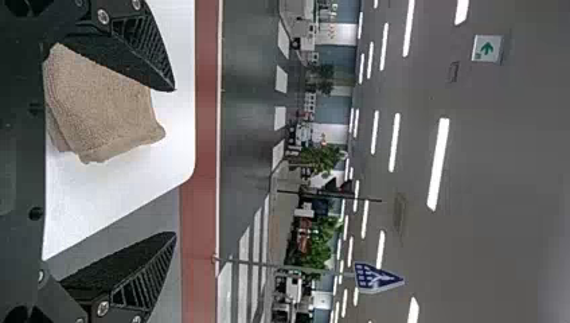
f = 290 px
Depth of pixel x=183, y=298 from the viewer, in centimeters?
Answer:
I'd say 293.2 cm.
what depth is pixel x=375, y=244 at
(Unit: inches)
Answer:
It's roughly 292.1 in from the lens.
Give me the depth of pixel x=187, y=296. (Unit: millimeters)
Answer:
I'd estimate 2976 mm.
